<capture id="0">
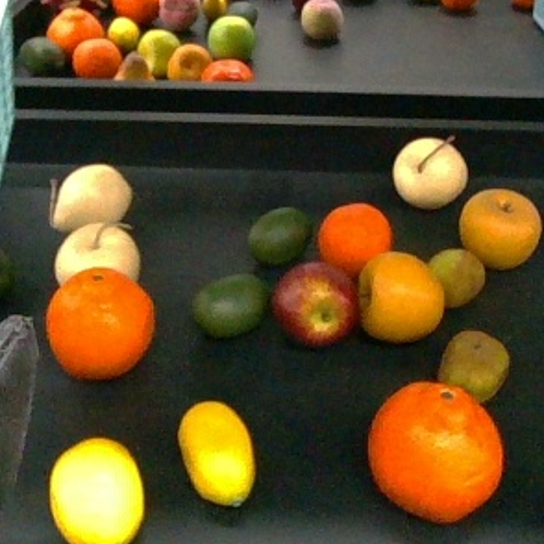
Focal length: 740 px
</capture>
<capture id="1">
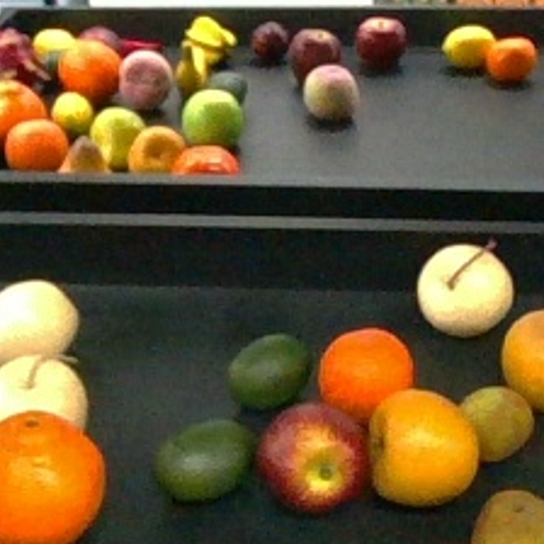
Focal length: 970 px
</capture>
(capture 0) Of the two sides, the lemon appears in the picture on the left.
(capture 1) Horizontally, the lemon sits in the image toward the right.
